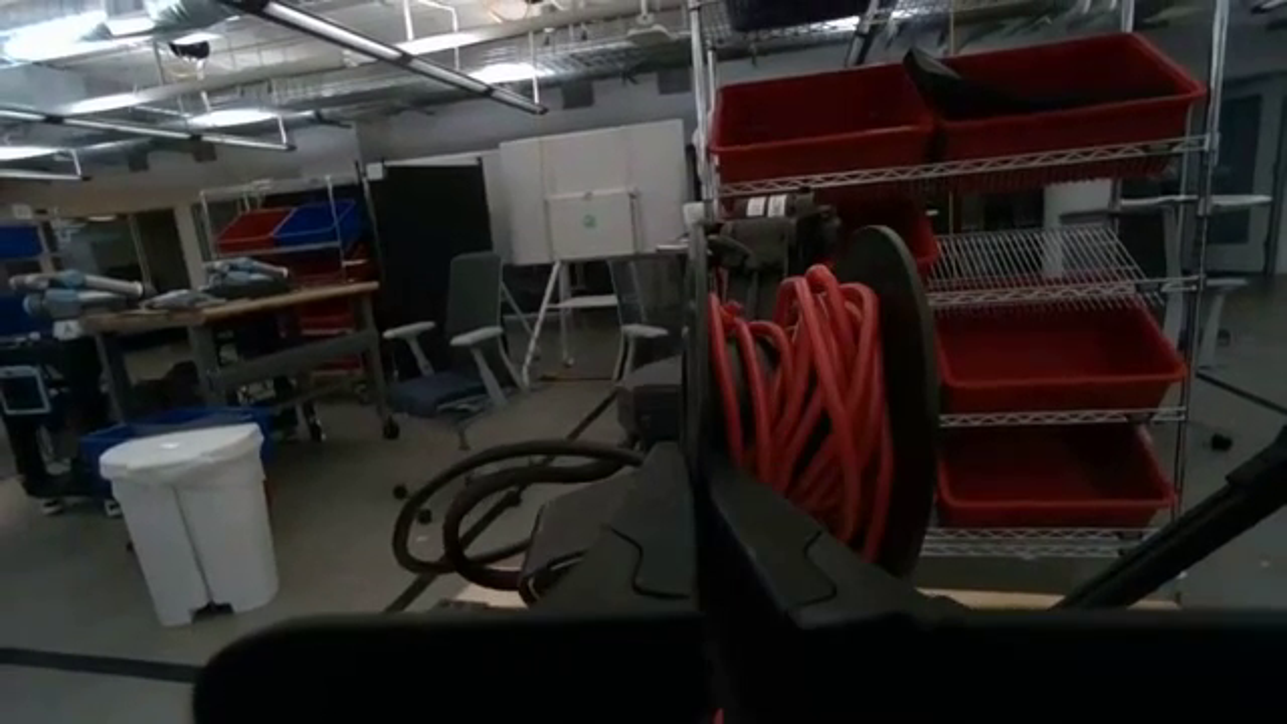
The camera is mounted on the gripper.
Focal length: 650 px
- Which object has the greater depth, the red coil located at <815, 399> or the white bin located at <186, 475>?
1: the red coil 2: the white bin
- 2
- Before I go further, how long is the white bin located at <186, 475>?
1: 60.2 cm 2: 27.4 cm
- 1
